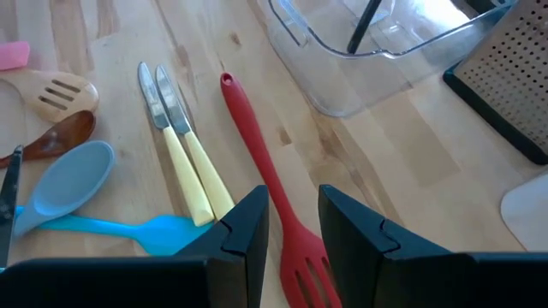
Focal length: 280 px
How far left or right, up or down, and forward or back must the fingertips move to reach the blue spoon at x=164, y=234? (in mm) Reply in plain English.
108 mm to the left, 102 mm down and 111 mm forward to reach the blue spoon at x=164, y=234.

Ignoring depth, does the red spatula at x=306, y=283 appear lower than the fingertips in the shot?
Yes.

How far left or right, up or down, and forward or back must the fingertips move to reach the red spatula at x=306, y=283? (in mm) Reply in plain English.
16 mm to the right, 120 mm down and 74 mm forward to reach the red spatula at x=306, y=283.

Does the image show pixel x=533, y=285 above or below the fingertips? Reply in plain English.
Pixel x=533, y=285 appears below the fingertips in the image.

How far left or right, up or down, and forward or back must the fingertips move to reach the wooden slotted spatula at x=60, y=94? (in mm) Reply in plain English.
254 mm to the left, 6 mm up and 222 mm forward to reach the wooden slotted spatula at x=60, y=94.

